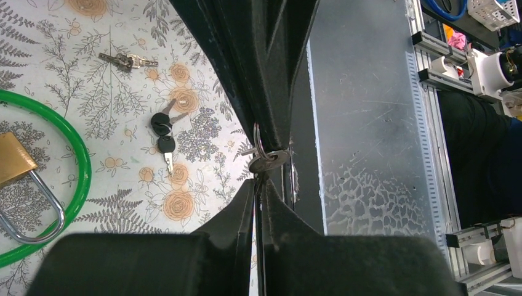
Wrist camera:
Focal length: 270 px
Question: If this image were mirrored top-to-bottom, would the key seen at (x=269, y=161) then be to the left or right of the brass padlock seen at (x=13, y=161)?
Answer: right

Question: Would you need to add to the brass padlock seen at (x=13, y=161)'s x-coordinate to reach the centre's x?
Answer: yes

